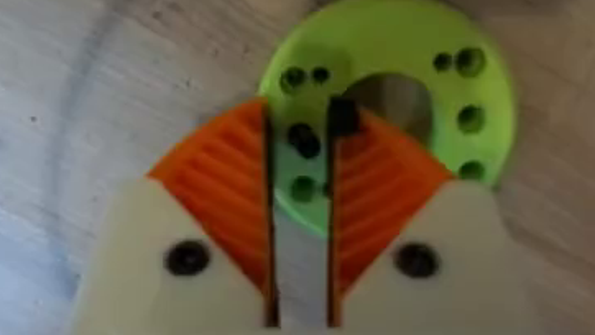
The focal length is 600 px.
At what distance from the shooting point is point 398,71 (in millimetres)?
207

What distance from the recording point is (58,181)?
0.23 m

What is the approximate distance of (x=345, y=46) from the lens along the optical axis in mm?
205

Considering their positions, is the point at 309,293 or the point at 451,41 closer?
the point at 451,41

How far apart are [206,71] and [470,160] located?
10.3 cm

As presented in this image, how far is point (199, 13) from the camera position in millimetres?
220

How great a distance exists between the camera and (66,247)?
24.2 cm

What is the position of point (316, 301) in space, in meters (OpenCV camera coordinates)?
(0.008, 0.054, 0.248)

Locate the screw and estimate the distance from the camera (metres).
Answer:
(304, 140), 0.211 metres

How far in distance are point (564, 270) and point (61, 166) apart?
0.20 metres

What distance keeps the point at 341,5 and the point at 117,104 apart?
0.305 ft

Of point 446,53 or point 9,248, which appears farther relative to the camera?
point 9,248

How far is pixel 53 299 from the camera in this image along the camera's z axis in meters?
0.25

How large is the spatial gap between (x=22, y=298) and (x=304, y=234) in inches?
4.60

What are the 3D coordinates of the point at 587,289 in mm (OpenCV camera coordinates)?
(118, 50, 253)

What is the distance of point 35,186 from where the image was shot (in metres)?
0.23

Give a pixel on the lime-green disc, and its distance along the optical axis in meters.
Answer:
(413, 33), 0.205 meters

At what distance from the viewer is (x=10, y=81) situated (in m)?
0.22
